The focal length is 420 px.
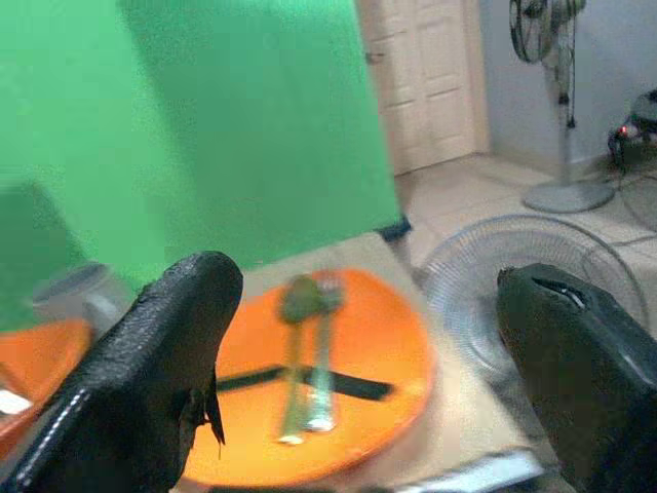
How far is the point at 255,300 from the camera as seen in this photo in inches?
16.99

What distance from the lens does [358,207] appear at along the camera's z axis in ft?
1.714

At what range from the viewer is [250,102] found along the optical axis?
1.488ft

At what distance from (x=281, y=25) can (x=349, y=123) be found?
0.407 ft

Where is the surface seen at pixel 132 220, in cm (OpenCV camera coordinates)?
(-23.5, -3.2, 48.7)

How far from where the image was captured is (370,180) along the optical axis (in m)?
0.509

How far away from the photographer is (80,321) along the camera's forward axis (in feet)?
1.218

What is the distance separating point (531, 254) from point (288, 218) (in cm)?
59.7

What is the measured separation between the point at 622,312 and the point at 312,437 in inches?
9.04

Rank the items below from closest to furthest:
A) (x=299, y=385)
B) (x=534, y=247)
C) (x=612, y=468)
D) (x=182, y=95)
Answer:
(x=612, y=468), (x=299, y=385), (x=182, y=95), (x=534, y=247)

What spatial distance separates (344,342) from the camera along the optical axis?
0.341m

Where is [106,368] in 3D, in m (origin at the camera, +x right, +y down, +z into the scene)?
(-0.032, 0.017, 0.058)

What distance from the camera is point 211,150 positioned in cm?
46.9

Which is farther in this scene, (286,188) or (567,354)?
(286,188)

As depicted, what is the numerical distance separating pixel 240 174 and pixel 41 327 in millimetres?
252

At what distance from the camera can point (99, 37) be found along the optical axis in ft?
1.343

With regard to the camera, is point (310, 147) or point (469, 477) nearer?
point (469, 477)
